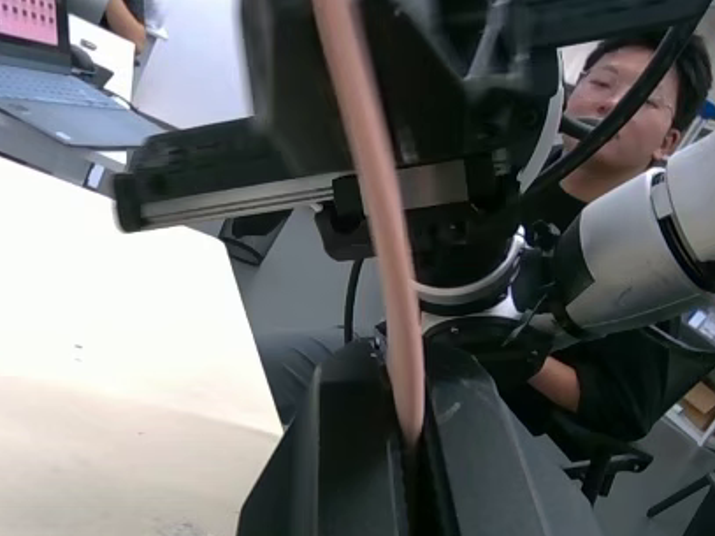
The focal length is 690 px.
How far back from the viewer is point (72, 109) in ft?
2.98

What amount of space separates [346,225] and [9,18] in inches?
38.77

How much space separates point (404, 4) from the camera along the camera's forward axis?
0.218ft

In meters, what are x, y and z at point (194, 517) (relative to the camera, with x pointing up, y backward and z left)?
(-0.110, -0.297, 0.073)

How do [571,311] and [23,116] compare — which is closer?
[571,311]

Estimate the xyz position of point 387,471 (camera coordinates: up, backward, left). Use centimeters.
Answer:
(-1.9, -6.3, -0.3)

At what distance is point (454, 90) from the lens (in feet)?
0.26

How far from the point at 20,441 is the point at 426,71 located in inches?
10.79

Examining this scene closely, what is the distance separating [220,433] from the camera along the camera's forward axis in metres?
0.37

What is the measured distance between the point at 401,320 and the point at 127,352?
35.6 centimetres

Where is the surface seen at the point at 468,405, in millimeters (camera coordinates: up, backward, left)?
(-14, -70, -11)

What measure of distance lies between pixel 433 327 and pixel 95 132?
2.277 feet

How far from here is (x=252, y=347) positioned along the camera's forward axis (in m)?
0.48

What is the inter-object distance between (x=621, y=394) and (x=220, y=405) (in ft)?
2.69

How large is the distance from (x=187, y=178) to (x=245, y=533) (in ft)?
0.28

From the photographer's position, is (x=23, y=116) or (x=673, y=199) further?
(x=23, y=116)

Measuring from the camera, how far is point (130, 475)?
0.30 meters

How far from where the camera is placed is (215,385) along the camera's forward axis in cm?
41.0

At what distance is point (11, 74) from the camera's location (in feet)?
2.95

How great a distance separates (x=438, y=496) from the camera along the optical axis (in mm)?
61
